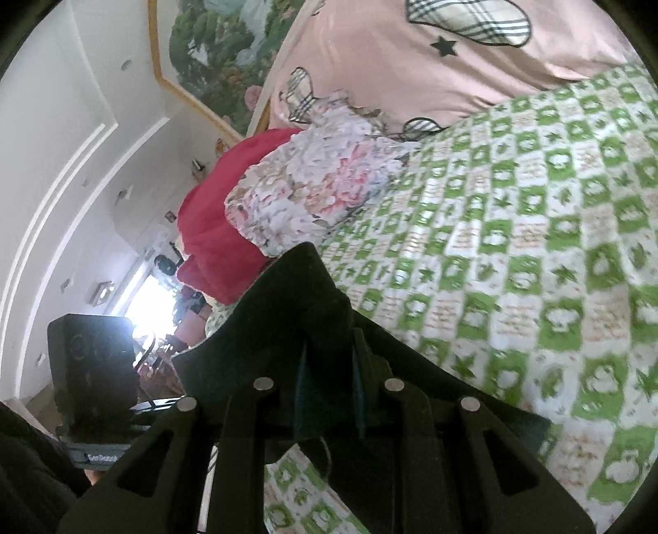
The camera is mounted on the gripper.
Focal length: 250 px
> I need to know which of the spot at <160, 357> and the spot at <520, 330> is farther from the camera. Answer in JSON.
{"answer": "spot at <160, 357>"}
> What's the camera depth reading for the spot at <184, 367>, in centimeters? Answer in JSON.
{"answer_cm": 14.1}
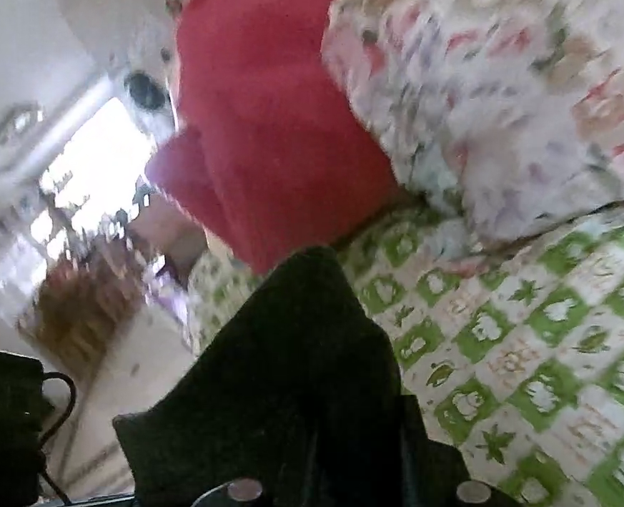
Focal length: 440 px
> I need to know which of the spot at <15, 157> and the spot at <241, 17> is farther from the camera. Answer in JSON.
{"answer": "spot at <15, 157>"}
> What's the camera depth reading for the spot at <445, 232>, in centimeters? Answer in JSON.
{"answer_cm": 41.3}
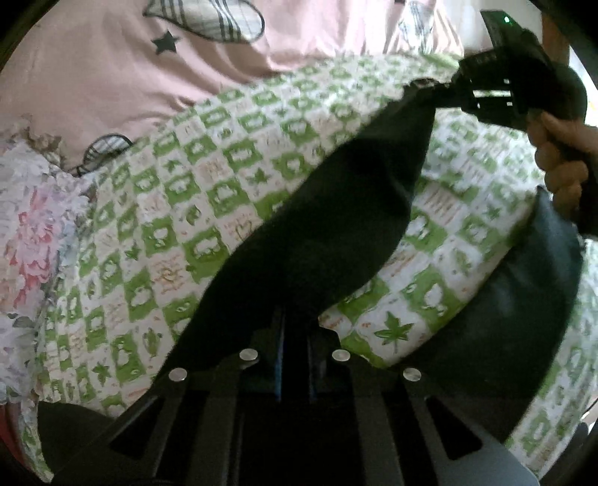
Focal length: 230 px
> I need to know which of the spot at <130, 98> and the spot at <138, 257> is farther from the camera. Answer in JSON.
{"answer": "spot at <130, 98>"}
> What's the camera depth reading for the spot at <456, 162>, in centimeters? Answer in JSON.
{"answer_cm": 20.7}
